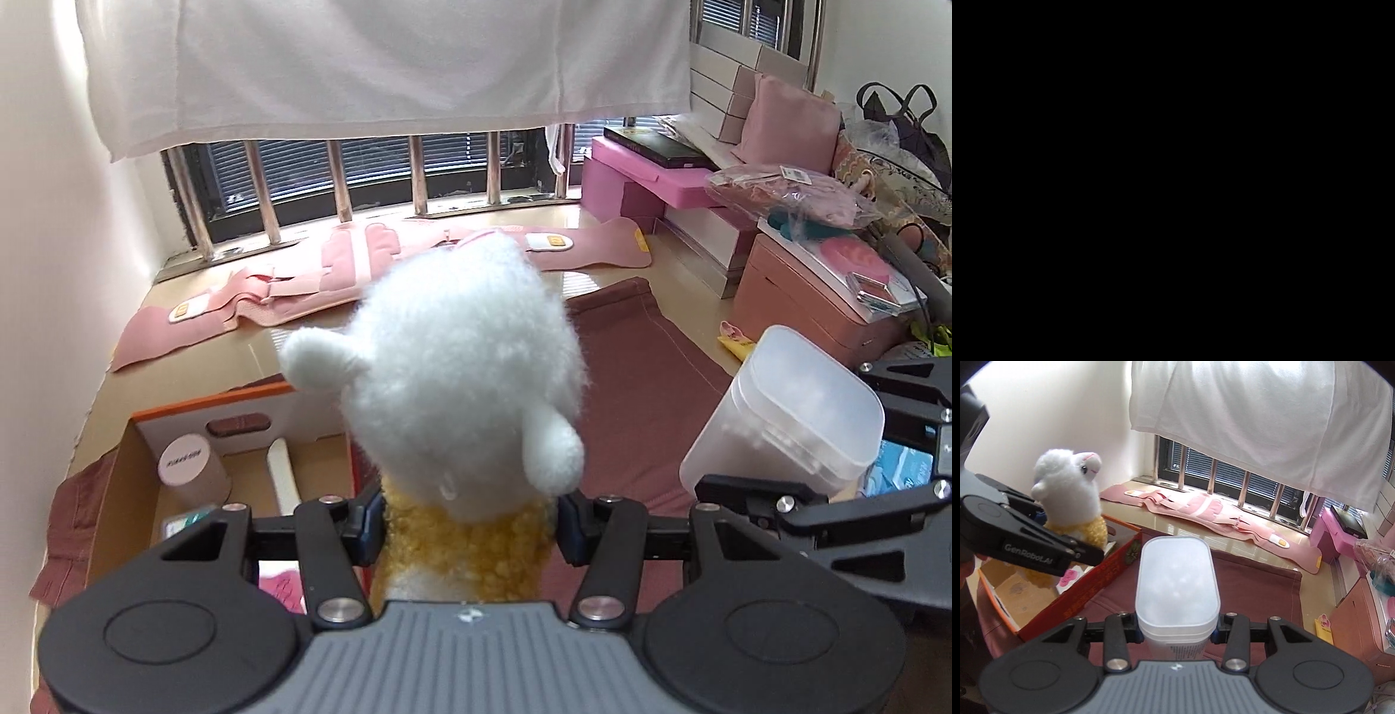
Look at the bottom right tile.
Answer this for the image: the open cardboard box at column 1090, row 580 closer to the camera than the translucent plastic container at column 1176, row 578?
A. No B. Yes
A
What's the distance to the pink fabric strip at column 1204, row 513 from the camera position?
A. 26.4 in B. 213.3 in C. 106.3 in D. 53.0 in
A
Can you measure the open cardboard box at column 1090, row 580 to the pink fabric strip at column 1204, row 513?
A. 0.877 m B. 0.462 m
B
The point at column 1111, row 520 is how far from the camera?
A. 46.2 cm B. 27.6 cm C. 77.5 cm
A
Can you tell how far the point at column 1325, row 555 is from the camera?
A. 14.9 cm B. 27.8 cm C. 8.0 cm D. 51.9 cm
D
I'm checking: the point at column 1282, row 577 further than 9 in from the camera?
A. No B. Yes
B
